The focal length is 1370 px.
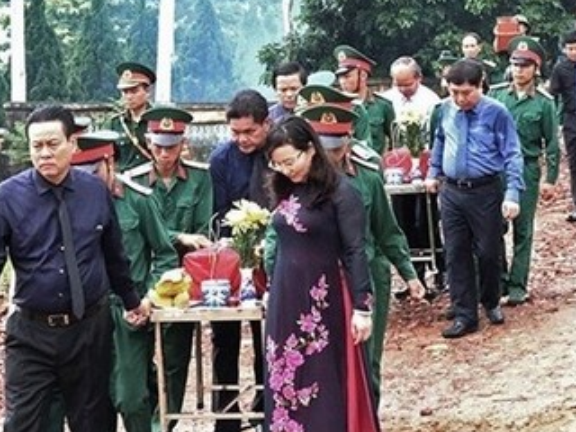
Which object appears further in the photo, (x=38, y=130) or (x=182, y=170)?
(x=182, y=170)

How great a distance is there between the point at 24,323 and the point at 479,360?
348 centimetres

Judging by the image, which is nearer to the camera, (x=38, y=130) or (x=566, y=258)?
(x=38, y=130)

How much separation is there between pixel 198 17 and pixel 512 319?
3925 centimetres

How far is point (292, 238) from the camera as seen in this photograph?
5950 mm

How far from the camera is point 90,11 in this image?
37.9m

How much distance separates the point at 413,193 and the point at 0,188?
4.33m

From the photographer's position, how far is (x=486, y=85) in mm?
10569

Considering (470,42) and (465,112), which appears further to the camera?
(470,42)

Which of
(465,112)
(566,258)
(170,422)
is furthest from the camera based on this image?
(566,258)

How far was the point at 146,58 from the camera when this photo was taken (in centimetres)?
4093

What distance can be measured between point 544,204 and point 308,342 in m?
8.99

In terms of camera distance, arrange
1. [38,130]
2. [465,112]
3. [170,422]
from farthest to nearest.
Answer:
[465,112] > [170,422] > [38,130]

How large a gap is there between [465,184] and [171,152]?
253cm

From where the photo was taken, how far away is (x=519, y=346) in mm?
8660

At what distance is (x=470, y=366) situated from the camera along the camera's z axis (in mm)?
8354

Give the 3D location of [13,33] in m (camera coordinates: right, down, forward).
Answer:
(-5.73, -3.83, 29.05)

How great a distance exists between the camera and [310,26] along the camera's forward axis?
21.8m

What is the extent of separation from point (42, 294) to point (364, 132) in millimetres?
4163

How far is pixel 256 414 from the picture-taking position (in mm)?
6441

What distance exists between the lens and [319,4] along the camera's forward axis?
21.5m

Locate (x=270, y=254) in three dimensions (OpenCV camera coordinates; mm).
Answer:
(-75, 174, 6192)

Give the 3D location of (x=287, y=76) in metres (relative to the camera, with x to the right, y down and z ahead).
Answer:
(-0.01, -0.89, 8.71)
